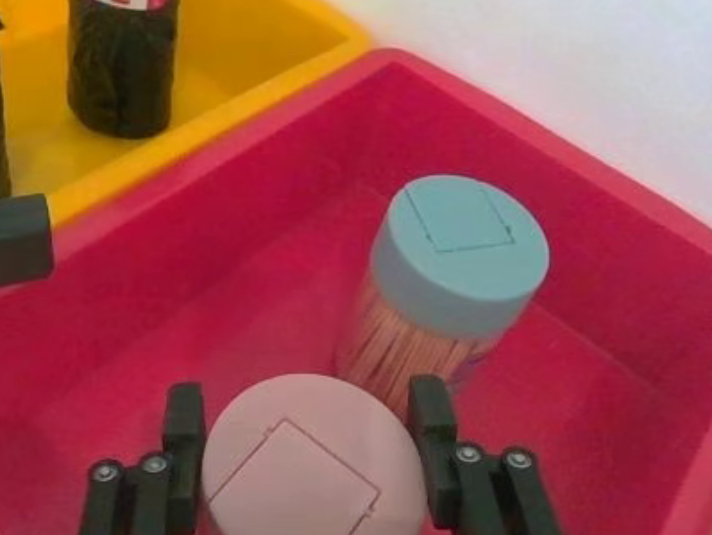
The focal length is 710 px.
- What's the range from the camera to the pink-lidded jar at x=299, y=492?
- 125 millimetres.
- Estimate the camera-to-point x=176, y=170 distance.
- 217 millimetres.
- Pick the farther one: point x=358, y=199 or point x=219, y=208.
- Point x=358, y=199.
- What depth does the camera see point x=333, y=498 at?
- 126 millimetres.
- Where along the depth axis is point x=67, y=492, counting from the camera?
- 210 millimetres.
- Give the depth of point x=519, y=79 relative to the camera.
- 277 millimetres.
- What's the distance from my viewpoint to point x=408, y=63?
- 282 millimetres.
